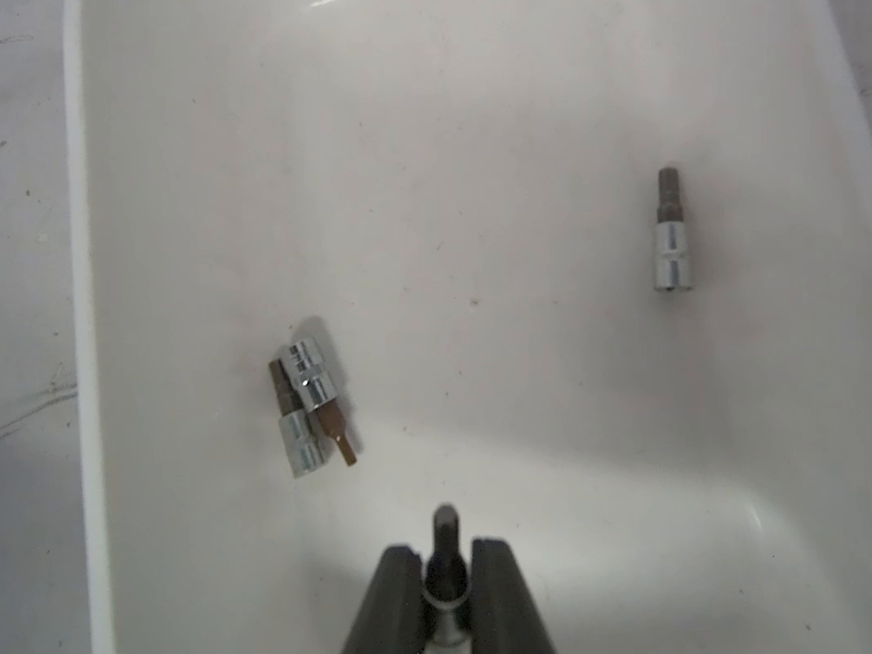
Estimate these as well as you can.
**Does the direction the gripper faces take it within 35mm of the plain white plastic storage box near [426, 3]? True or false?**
false

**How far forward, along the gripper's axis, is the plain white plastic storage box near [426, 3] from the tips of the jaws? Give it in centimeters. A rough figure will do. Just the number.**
14

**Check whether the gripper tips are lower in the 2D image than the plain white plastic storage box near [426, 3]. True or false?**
true

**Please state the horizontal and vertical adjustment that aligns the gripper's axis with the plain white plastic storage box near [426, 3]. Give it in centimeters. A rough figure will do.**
left by 1, up by 8

